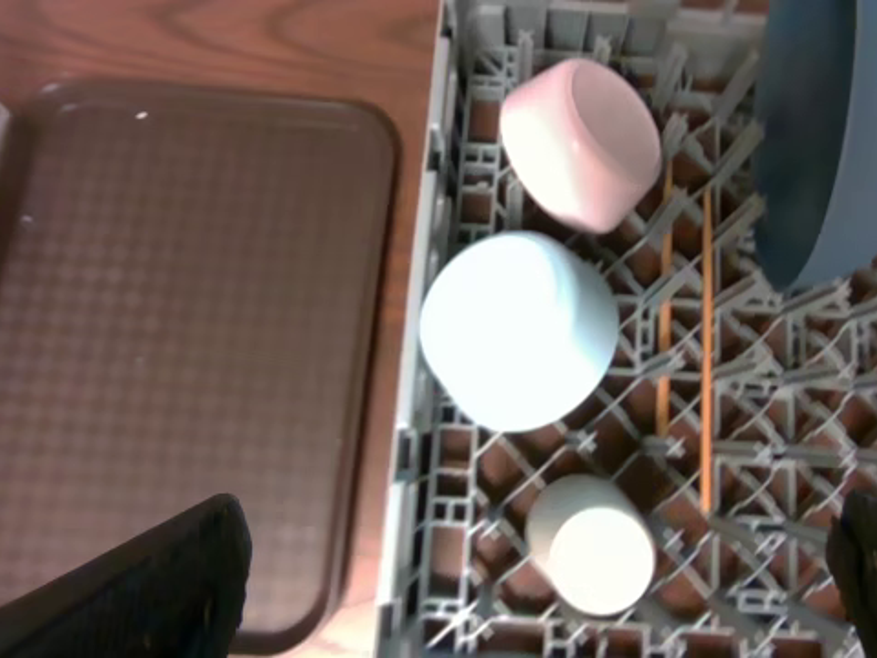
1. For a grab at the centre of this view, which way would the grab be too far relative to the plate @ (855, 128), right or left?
left
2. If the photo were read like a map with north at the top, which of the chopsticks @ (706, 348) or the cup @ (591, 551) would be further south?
the cup
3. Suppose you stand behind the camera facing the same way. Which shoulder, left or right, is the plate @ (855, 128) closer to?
right
